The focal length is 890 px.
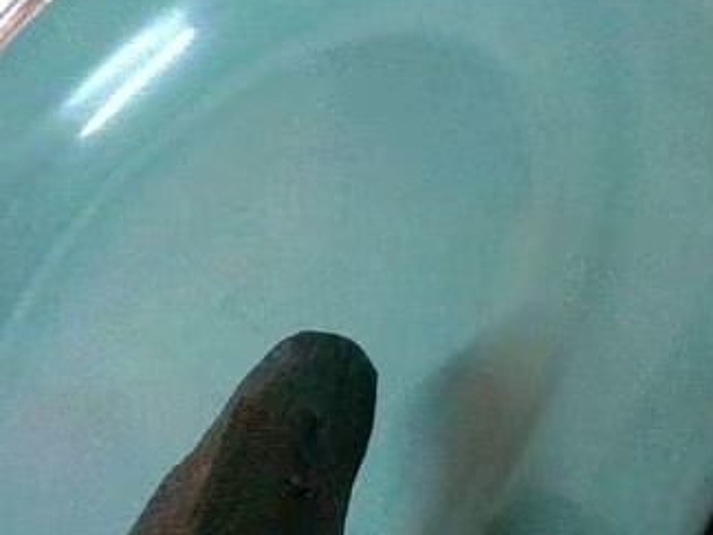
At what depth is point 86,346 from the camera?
0.195 m

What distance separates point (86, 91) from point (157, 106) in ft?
0.069

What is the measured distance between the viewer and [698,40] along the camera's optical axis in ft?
0.329

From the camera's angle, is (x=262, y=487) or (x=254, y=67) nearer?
(x=262, y=487)

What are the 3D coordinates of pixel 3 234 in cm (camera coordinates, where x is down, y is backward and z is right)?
(-0.8, -23.4, -9.1)

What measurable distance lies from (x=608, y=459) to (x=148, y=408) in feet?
0.346

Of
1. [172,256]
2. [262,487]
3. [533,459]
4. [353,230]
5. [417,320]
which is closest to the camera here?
[262,487]

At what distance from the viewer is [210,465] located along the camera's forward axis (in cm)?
7.5

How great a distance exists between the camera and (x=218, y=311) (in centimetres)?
16.5

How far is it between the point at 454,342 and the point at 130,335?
0.087m

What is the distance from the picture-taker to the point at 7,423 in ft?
0.646

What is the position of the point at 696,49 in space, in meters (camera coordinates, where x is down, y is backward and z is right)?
(-0.025, -0.100, 0.039)

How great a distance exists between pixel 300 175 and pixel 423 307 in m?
0.052

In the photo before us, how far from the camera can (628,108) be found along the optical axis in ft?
0.357

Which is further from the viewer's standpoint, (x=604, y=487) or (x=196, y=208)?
(x=196, y=208)

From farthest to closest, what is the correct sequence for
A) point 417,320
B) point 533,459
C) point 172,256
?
point 172,256 > point 417,320 > point 533,459

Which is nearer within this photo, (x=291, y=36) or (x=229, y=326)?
(x=229, y=326)

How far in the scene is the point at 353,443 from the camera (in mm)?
86

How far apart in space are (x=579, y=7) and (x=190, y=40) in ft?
0.391

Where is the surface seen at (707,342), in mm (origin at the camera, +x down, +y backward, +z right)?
(7, -75, 31)

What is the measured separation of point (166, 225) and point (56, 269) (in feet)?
0.137

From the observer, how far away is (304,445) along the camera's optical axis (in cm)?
7.8

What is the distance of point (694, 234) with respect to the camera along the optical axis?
86 millimetres
